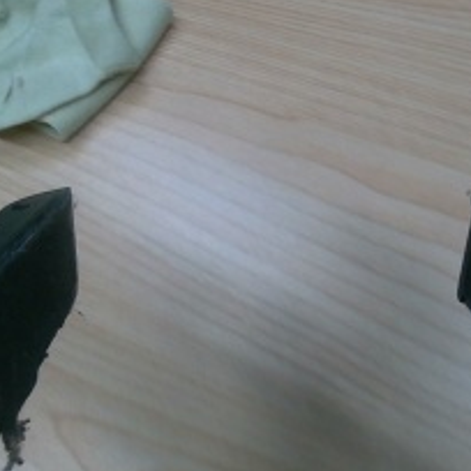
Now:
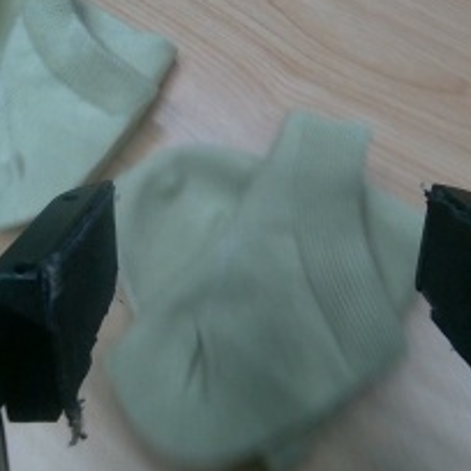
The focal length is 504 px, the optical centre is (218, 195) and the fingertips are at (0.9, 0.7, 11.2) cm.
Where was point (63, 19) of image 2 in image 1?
out of view
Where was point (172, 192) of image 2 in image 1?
[1, 20]
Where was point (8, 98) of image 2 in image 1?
out of view
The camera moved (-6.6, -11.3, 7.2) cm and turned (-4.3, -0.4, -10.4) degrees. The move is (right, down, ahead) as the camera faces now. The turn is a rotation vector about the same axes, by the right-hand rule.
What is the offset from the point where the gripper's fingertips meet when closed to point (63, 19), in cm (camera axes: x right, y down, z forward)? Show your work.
In image 1: out of view, so can't triangulate
Depth: about 17.1 cm
Right of the camera = (x - centre x) * depth / focal length = (63 - 218) * 17.1 / 504 = -5.3 cm
Down from the camera = (y - centre y) * depth / focal length = (19 - 195) * 17.1 / 504 = -6.0 cm
Offset = (right, down, depth) - fingertips = (-5.3, -6.0, 17.1) - (0.9, 0.7, 11.2) = (-6.2, -6.7, 5.9) cm
Would closing now pinch that exact spot? no
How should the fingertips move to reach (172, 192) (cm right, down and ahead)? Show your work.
In image 1: (1, 20)
Lens distortion: small
Corrected for the turn = (1, 20) rotated by (4.3, 0.4, 10.4) degrees = (38, -60)
Parallax in y = -60 - 192 = -252 px
Pixels from centre = -60 - 195 = -255 px
Depth = (focal length * move down - pixels from centre * move ahead) / parallax = (504 * (-11.3) - (-255) * 7.2) / (-252) = (-5695.2 - (-1836)) / (-252) = -3859.2 / (-252) = 15.3 cm
Right of the camera = (x - centre x) * depth / focal length = (172 - 218) * 15.3 / 504 = -1.4 cm
Down from the camera = (y - centre y) * depth / focal length = (192 - 195) * 15.3 / 504 = -0.1 cm
Offset = (right, down, depth) - fingertips = (-1.4, -0.1, 15.3) - (0.9, 0.7, 11.2) = (-2.3, -0.8, 4.1) cm
Would closing now pinch that exact spot? no
